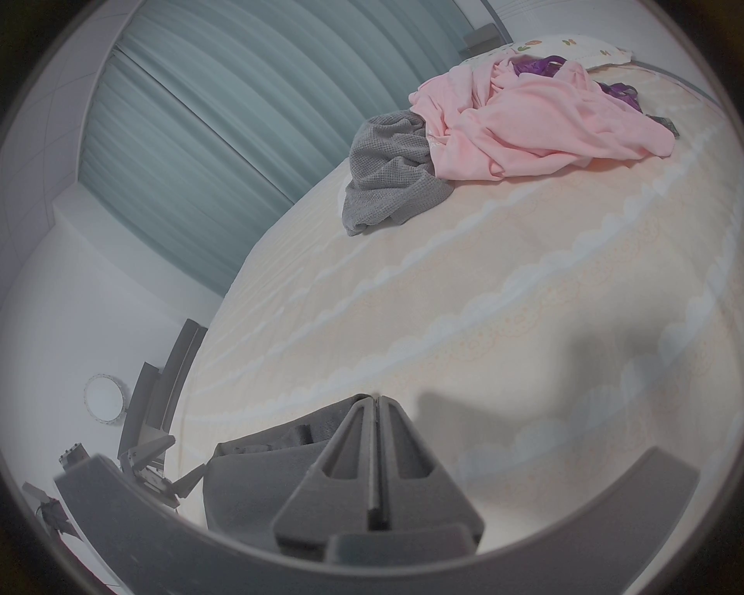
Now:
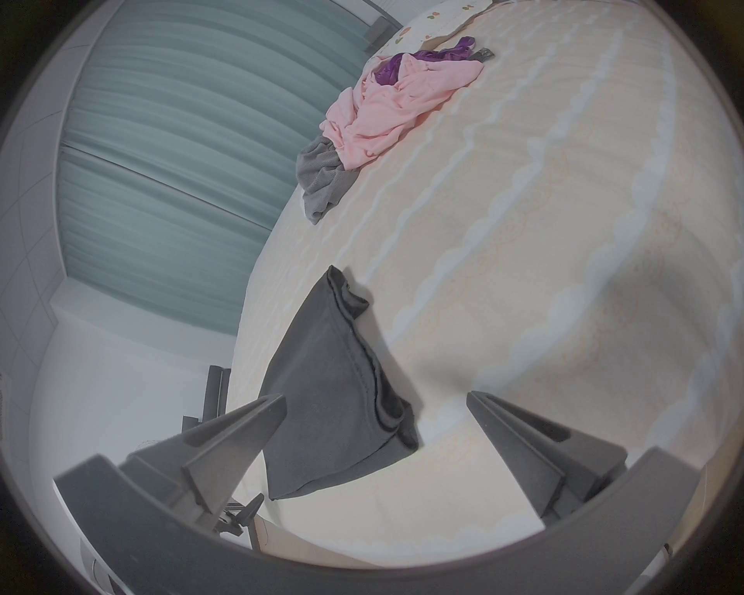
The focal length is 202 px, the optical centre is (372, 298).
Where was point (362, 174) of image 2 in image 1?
[463, 194]
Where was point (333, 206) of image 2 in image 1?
[393, 225]
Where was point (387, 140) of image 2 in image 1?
[538, 166]
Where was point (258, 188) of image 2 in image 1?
[295, 155]
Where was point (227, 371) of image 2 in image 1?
[202, 330]
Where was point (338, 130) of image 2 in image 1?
[441, 112]
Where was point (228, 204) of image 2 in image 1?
[257, 161]
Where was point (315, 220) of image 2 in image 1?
[354, 231]
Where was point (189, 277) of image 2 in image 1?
[194, 223]
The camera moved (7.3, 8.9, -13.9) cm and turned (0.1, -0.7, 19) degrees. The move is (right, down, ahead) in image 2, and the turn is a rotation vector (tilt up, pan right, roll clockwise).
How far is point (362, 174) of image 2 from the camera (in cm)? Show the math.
Match in image 1: (463, 194)
Lens distortion: too large to triangulate
Depth ~ 31.6 cm
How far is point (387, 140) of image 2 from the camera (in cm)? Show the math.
Match in image 1: (538, 166)
Lens distortion: too large to triangulate
Depth ~ 25.6 cm
